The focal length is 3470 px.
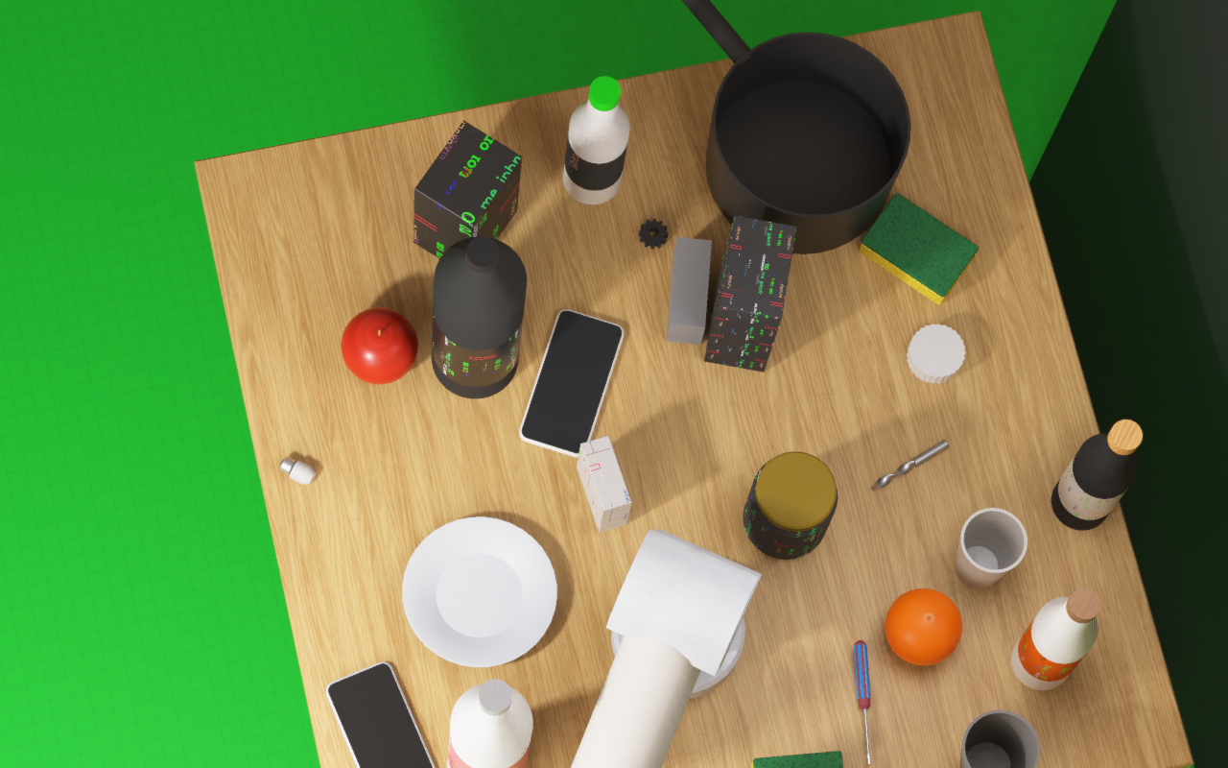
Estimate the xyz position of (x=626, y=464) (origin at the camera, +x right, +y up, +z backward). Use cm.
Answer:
(1.3, -8.0, -347.0)

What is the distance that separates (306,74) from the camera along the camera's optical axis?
4.25m

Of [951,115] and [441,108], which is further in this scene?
[441,108]

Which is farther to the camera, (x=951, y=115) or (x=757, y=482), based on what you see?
(x=951, y=115)

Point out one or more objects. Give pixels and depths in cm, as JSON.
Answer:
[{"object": "bottle", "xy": [478, 317], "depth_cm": 325.4}, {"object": "pot", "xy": [804, 133], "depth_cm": 358.6}]

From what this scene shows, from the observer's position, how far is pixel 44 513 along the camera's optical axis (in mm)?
4058

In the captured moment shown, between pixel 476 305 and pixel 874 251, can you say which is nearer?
pixel 476 305

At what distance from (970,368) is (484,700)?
2.349ft

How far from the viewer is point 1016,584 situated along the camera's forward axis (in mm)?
3456

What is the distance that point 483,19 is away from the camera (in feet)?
14.05

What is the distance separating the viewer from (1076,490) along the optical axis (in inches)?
133.12

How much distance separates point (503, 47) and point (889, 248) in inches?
35.49

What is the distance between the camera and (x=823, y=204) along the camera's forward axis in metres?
3.56

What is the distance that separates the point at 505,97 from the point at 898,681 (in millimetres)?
1134

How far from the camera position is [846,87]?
11.774 ft

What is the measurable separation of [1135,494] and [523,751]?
1.13 metres

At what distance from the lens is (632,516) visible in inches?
135.96

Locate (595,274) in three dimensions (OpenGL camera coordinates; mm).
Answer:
(-19, 112, -3529)
